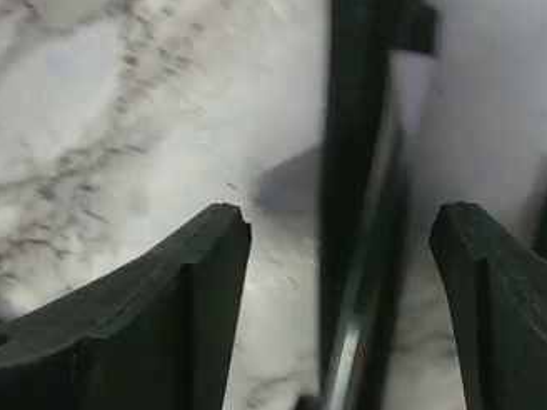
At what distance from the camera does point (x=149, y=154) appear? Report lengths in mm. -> 167 mm
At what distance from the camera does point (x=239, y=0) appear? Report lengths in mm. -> 146 mm
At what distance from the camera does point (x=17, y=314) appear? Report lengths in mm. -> 199 mm
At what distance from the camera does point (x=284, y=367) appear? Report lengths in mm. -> 180 mm
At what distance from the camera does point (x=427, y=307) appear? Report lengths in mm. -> 161 mm
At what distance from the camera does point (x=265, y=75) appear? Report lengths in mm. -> 151 mm
